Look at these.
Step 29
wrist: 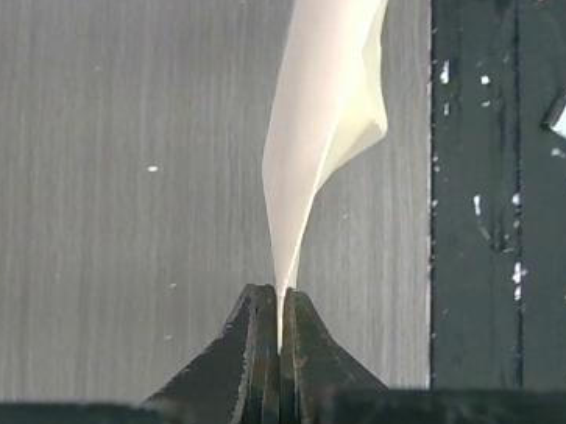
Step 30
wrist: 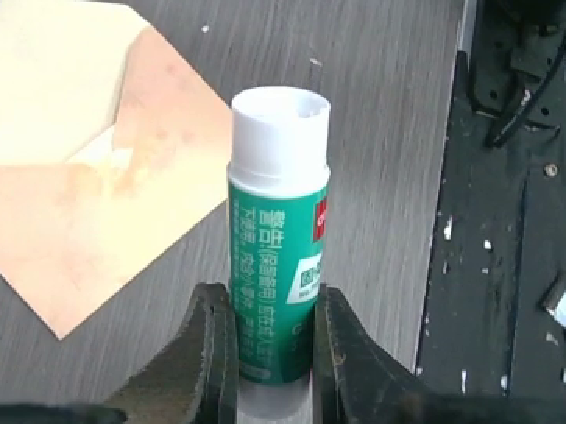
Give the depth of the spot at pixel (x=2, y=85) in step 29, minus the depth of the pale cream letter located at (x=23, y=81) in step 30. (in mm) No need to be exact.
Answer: 80 millimeters
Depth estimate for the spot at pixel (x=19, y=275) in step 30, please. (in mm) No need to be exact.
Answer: approx. 323 millimeters
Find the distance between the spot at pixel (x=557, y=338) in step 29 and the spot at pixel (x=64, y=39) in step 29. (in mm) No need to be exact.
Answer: approx. 394 millimeters
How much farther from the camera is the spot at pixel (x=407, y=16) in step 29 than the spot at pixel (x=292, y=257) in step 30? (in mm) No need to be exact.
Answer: 318 millimeters
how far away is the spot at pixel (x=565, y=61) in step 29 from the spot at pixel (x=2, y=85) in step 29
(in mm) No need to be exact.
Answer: approx. 393 millimeters
